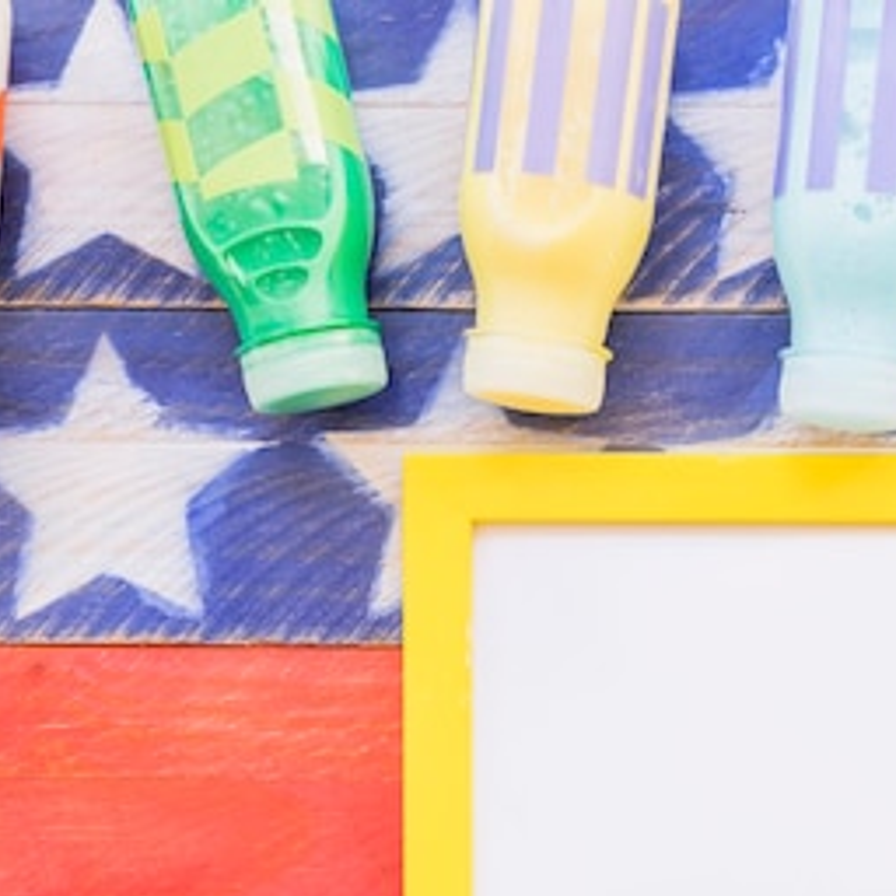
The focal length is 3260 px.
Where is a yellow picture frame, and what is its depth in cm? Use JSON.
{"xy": [803, 502], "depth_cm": 88.6}
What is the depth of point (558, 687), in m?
0.892
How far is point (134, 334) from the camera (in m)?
0.895
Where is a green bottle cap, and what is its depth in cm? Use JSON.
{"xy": [313, 369], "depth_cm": 85.9}
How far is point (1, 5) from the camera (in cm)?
87.8
